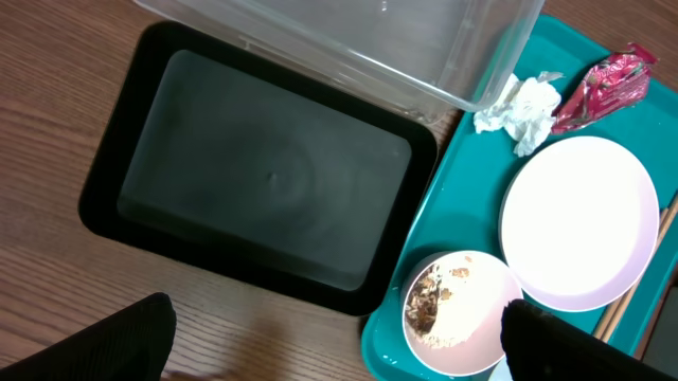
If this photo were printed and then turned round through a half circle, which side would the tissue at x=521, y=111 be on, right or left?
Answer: left
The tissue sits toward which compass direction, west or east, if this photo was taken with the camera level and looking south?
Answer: west
